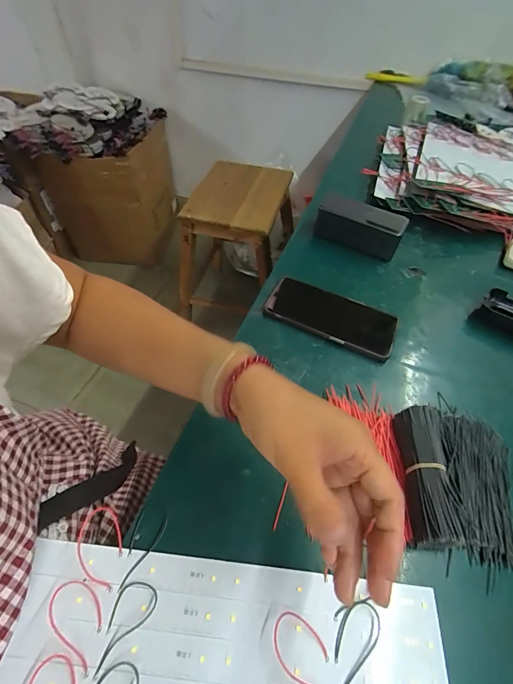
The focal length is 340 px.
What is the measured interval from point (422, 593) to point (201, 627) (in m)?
0.171

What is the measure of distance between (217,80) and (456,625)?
4.921 ft

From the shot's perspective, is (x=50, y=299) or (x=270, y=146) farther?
(x=270, y=146)

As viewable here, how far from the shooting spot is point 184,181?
5.080ft

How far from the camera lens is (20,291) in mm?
241

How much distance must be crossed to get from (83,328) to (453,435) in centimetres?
37.7

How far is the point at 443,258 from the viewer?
53.2 centimetres

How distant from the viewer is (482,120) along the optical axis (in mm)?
813

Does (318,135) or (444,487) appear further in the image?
(318,135)

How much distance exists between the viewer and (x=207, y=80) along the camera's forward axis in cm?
121.2

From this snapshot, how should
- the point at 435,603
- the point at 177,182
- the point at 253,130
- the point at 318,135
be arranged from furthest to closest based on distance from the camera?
the point at 177,182, the point at 253,130, the point at 318,135, the point at 435,603

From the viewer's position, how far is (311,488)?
0.199 metres

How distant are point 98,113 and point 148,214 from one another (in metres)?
0.354

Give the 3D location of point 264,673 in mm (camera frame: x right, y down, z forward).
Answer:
(5, 228, 232)

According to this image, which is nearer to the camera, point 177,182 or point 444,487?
point 444,487

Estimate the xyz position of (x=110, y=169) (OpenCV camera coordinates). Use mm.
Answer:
(-527, -622, 1220)

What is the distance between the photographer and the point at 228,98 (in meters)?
1.195

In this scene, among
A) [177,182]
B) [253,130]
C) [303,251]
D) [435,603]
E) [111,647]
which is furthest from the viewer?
[177,182]

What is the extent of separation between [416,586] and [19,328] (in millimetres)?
368

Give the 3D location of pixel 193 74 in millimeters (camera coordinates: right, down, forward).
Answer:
(-232, -983, 1239)

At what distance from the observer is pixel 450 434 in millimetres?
335

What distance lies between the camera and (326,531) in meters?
0.195

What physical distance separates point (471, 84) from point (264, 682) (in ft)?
3.928
